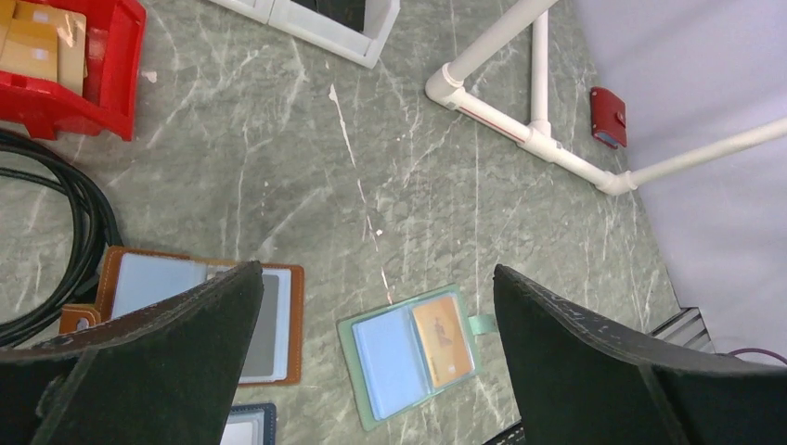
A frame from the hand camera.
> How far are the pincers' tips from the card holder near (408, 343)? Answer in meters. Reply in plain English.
The card holder near (408, 343) is located 0.284 m from the end effector's fingertips.
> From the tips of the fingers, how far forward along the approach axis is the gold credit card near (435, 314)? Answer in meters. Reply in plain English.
Projected onto the approach axis, the distance from the fingertips to the gold credit card near (435, 314) comes to 0.121 m.
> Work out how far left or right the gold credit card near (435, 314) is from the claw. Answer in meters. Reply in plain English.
To be in line with the gold credit card near (435, 314), the fingertips should slide 0.052 m right.
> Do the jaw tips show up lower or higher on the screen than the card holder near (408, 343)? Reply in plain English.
In the picture, the jaw tips appear higher than the card holder near (408, 343).
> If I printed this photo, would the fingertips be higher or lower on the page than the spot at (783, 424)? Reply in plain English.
In the photo, the fingertips appear higher than the spot at (783, 424).
